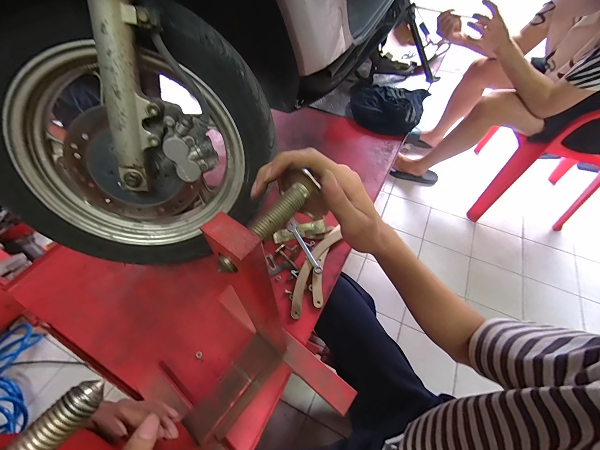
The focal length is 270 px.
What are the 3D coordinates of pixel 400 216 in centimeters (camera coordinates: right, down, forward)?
(48.3, -4.1, 128.4)

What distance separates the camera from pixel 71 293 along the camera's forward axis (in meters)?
0.57

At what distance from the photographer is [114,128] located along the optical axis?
1.130ft

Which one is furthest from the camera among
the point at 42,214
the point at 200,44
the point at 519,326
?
the point at 42,214

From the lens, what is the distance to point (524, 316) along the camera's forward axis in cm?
102.5

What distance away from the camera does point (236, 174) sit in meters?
0.50

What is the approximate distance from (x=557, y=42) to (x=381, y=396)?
1315 mm

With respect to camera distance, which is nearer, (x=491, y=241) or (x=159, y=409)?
(x=159, y=409)

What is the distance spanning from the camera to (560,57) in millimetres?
968

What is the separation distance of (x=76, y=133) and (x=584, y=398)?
62.7cm

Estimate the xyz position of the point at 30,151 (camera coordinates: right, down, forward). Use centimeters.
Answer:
(-40.4, -11.0, 40.1)

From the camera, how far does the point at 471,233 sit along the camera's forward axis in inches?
48.82

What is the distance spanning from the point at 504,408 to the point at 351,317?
312 mm

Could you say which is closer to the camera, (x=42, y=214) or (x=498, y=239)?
(x=42, y=214)

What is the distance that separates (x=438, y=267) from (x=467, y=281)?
12.0cm

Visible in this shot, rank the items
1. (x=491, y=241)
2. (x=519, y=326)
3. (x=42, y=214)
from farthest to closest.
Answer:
(x=491, y=241) > (x=42, y=214) > (x=519, y=326)

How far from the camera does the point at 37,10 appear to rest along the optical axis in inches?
13.06

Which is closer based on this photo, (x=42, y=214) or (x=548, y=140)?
(x=42, y=214)

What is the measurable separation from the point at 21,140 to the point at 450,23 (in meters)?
1.21

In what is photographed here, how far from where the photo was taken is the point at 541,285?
1103 mm

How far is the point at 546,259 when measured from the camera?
1.16 m

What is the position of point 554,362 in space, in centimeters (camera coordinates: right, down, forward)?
(24.1, 13.0, 25.3)

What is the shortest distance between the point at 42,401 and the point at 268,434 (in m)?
0.78
